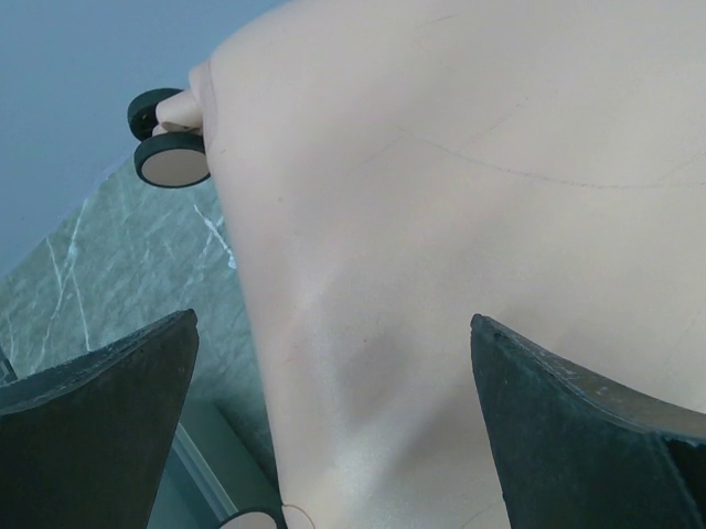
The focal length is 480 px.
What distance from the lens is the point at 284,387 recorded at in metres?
0.23

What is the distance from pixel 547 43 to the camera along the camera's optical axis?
0.729 ft

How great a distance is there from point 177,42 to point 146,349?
0.50 m

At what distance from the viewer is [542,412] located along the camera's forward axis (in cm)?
9.5

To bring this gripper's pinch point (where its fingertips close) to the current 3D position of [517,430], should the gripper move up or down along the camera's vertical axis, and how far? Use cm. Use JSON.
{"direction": "down", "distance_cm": 1.9}

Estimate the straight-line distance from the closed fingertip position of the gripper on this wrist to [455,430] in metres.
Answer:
0.08

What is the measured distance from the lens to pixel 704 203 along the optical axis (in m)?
0.19

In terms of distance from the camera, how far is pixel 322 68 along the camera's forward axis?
255mm

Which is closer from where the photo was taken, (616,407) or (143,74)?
(616,407)

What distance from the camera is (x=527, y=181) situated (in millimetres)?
210

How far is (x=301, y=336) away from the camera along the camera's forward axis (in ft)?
0.75

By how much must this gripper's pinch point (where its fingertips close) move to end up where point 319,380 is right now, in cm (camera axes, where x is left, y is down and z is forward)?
(0.9, 3.5, 7.1)

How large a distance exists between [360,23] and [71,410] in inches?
9.37

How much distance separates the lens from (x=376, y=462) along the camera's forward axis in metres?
0.20

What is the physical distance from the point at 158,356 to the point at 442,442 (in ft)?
0.41

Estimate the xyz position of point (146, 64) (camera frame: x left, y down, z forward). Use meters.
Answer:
(0.222, -0.214, 0.507)

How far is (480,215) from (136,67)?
44.9 centimetres

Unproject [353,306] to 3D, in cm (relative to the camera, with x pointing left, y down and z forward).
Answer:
(0.0, 2.0, 22.0)

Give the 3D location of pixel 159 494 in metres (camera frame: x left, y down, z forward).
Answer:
(0.131, 0.155, 0.317)

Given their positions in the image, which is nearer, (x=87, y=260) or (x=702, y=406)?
(x=702, y=406)

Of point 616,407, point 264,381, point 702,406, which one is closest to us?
point 616,407

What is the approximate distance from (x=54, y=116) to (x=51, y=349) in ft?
0.83

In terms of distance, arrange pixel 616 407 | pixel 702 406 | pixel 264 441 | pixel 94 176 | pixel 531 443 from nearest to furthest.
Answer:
pixel 616 407 → pixel 531 443 → pixel 702 406 → pixel 264 441 → pixel 94 176

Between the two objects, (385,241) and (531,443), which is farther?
(385,241)

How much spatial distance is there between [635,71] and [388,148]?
11.3 cm

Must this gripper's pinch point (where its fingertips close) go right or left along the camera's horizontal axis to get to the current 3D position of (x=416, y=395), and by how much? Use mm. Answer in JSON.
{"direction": "right", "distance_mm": 34}

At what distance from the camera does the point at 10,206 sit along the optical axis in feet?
1.71
